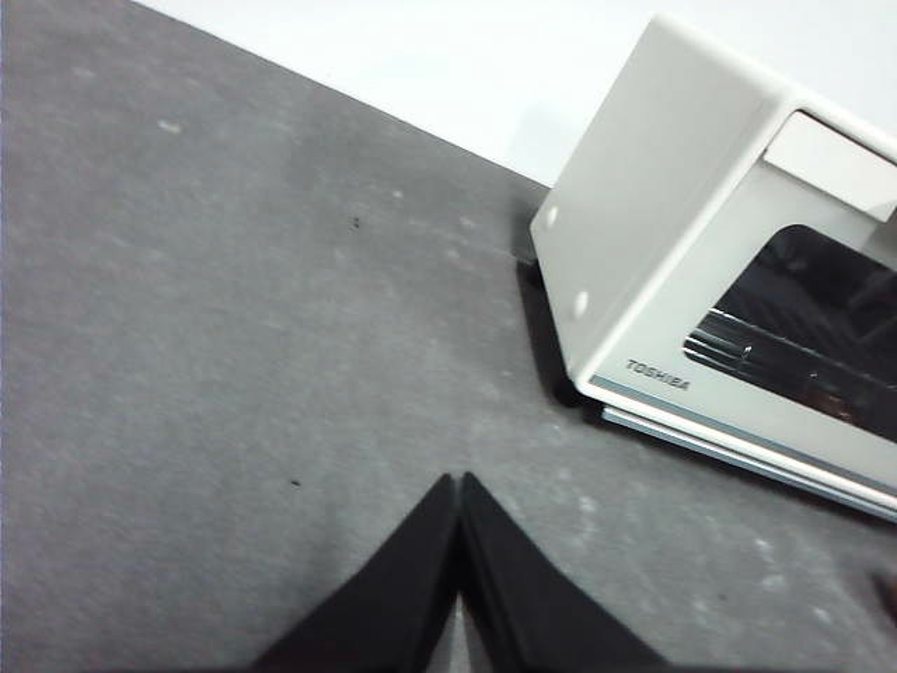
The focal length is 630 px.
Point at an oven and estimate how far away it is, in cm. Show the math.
Pixel: (659, 226)
Edge pixels: (687, 447), (810, 99)
Size in pixels = √((810 - 687)² + (447 - 99)²) = 369 px
True size ≈ 20.0 cm
Depth = focal length × true size / size in pixels = 630 × 20.0 / 369 = 34.1 cm
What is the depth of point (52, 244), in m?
0.30
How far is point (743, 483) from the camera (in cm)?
41.7
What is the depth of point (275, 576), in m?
0.22
